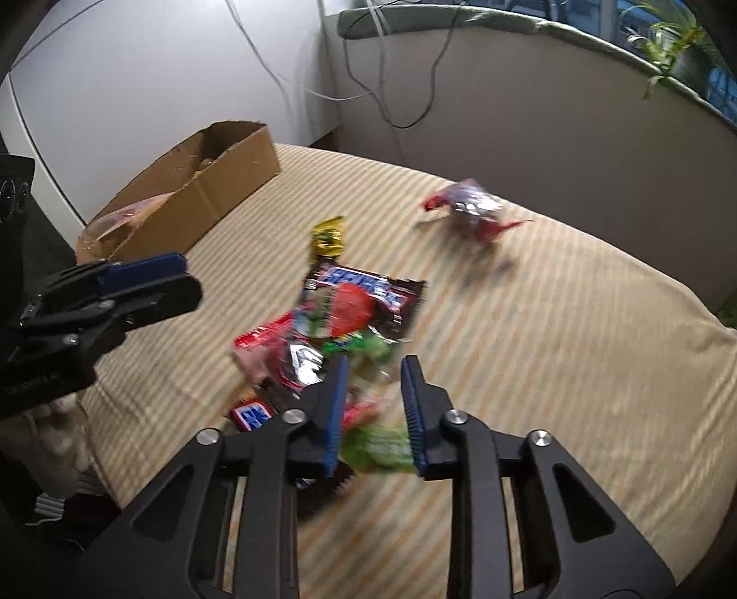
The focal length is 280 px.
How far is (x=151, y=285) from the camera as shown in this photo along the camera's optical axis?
10.0 centimetres

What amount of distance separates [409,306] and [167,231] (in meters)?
0.228

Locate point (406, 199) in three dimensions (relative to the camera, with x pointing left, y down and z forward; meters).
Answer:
(-0.033, -0.084, 0.247)

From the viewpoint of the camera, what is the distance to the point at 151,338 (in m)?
0.190

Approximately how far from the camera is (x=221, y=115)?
1.294 feet

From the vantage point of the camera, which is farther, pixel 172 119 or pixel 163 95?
pixel 172 119

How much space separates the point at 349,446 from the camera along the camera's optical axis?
0.454ft

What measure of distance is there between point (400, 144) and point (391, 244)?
51.3 centimetres

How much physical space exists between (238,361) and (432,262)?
0.505ft

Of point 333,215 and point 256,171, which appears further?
point 256,171

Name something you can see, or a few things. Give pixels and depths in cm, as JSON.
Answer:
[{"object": "green packet", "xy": [377, 445], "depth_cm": 13.6}]

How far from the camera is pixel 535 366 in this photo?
0.149m

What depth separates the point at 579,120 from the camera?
335 millimetres

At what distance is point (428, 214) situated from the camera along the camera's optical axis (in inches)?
9.17

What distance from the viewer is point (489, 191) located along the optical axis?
1.895ft

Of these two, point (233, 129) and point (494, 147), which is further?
point (494, 147)

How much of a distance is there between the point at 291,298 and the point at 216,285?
76 mm

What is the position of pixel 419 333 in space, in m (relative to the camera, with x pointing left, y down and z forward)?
(-0.031, 0.026, 0.174)
